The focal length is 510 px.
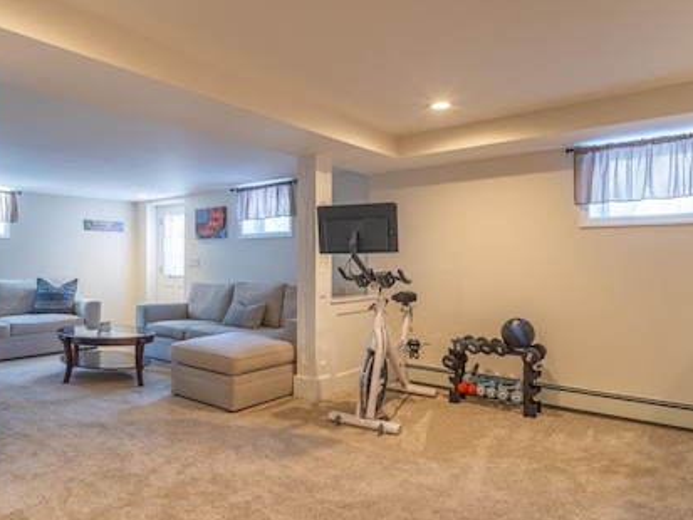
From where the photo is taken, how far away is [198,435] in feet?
10.7

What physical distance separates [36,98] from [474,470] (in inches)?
138

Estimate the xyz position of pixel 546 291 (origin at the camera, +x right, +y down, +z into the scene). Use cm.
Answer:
(159, 26, 423)

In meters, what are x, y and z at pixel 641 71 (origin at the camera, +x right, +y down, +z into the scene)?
(1.64, -1.06, 3.03)

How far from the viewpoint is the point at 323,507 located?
2.33 metres

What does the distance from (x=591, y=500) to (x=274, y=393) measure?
240cm

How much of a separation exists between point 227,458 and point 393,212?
6.37 feet

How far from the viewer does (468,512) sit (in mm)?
2349

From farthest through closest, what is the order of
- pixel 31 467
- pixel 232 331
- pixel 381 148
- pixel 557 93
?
pixel 232 331 > pixel 381 148 > pixel 557 93 > pixel 31 467

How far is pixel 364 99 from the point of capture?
344 cm

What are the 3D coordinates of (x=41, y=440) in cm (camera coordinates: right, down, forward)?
(-195, 115, 305)

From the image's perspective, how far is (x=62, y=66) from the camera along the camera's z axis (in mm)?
2281

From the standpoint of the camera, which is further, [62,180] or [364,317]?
[62,180]

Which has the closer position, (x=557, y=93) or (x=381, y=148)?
(x=557, y=93)

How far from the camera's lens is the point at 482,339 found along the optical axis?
4.19 meters

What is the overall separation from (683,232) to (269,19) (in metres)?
3.13

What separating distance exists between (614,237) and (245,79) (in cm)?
289

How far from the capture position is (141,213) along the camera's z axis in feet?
26.6

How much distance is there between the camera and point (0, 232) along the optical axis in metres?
6.51

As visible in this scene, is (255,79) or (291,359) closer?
(255,79)

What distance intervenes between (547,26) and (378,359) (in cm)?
221

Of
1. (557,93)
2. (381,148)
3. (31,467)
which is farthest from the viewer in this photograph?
(381,148)

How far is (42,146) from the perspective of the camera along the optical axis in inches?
173
